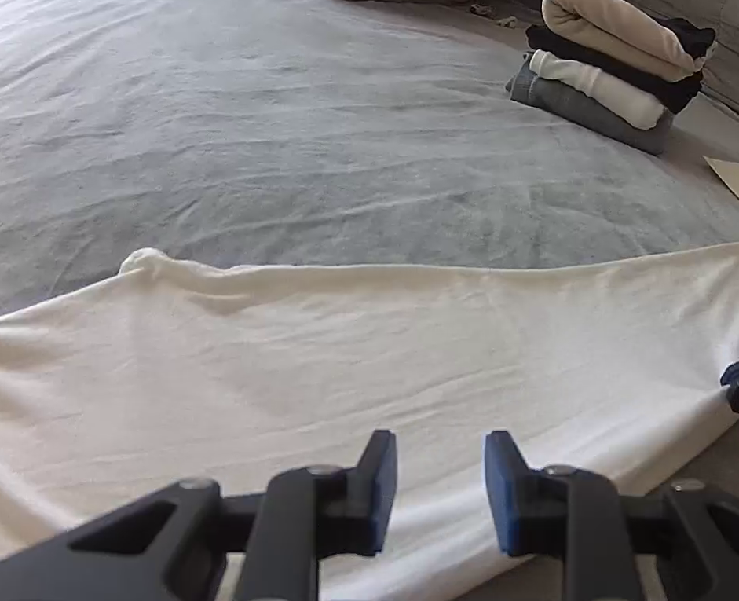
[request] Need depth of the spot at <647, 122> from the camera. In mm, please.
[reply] Around 574 mm.
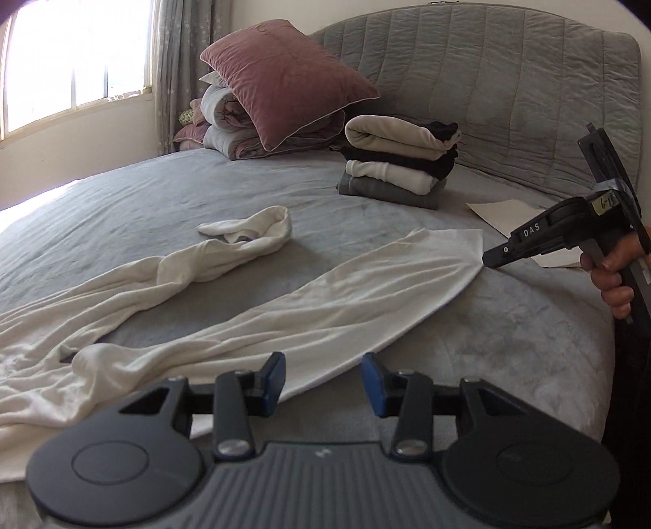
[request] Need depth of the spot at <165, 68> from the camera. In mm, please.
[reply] Around 1629 mm.
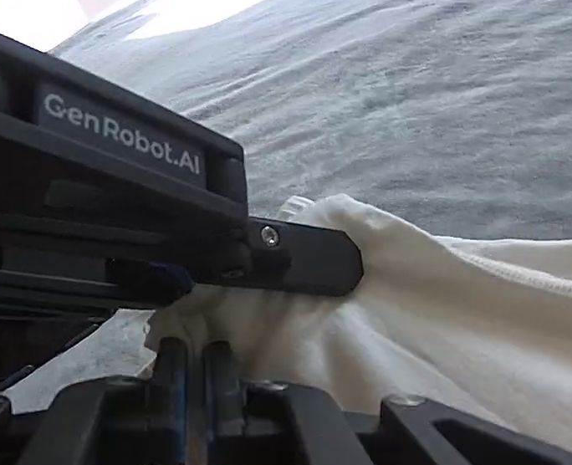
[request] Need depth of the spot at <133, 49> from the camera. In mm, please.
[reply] Around 722 mm.
